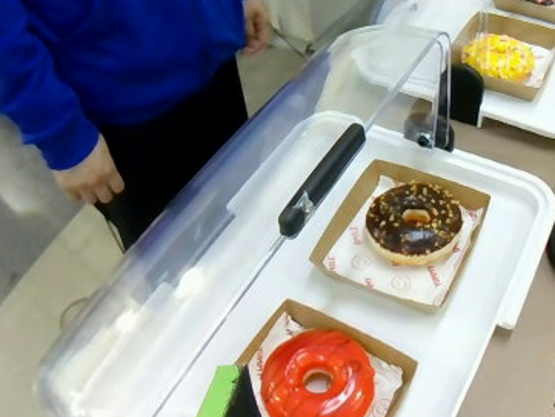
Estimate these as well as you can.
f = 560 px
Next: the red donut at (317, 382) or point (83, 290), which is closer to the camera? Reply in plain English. Between point (83, 290) and the red donut at (317, 382), the nearer to the camera turns out to be the red donut at (317, 382).
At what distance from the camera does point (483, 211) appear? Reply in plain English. From the lens, point (483, 211) is about 0.53m away.
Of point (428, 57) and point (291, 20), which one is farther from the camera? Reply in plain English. When point (291, 20) and point (428, 57) are compared by camera distance, the farther is point (291, 20).
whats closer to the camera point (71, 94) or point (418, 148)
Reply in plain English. Point (71, 94) and point (418, 148) differ in depth, and the closer of them is point (418, 148).
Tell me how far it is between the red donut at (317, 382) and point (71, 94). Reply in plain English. The Euclidean distance from the red donut at (317, 382) to point (71, 94) measures 0.49m.
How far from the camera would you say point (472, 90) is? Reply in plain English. Looking through the camera, point (472, 90) is about 0.60m away.
